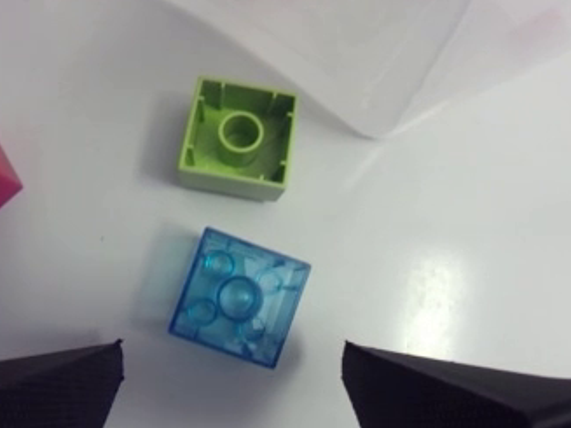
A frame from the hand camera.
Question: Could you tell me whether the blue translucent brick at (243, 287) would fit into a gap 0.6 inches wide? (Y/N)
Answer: N

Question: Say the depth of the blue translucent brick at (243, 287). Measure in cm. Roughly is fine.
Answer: 11

